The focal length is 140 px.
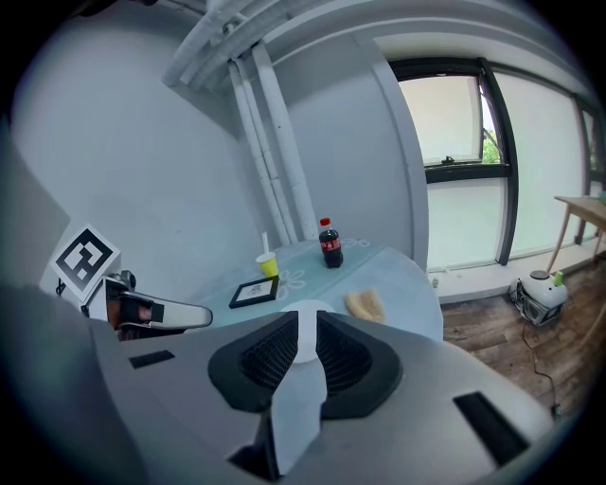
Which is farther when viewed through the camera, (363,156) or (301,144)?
(301,144)

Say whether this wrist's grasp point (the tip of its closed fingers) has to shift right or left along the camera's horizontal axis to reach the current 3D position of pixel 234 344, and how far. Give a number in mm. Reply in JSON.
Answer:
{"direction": "left", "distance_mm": 25}

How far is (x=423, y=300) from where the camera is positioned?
0.229m

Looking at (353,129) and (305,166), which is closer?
(353,129)

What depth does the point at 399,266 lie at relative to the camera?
1.161 feet

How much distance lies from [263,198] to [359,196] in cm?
65.7

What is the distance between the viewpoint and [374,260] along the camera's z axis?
1.385ft

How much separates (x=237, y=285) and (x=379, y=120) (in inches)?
40.63

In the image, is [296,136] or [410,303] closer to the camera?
[410,303]

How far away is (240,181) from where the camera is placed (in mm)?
950

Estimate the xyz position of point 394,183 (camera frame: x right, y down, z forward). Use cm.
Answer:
(49.1, -31.8, 66.6)

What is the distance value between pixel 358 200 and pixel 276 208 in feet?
1.573

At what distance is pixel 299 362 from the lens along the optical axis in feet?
0.653

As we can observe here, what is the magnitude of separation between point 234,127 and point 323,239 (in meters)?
1.181

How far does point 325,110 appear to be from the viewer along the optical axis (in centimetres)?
63.7

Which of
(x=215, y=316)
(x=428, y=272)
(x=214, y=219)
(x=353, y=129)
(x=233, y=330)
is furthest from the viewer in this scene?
(x=428, y=272)

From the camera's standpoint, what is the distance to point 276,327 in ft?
0.269

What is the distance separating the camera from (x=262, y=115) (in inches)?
24.56

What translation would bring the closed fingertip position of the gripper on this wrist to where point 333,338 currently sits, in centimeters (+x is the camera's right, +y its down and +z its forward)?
(2.7, 1.0, -2.4)

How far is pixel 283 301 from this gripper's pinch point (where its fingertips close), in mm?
285

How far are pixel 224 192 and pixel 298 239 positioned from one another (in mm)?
568

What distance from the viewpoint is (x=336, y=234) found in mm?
416

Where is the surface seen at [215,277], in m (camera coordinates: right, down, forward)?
(-0.503, 0.200, 0.729)

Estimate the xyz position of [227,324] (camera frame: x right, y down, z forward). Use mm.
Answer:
(-204, 222, 328)

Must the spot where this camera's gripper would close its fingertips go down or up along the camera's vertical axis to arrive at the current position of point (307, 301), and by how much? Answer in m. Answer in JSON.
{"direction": "down", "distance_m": 0.091}

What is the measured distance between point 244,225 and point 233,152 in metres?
0.567

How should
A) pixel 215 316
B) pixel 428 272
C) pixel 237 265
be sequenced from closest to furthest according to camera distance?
1. pixel 215 316
2. pixel 237 265
3. pixel 428 272
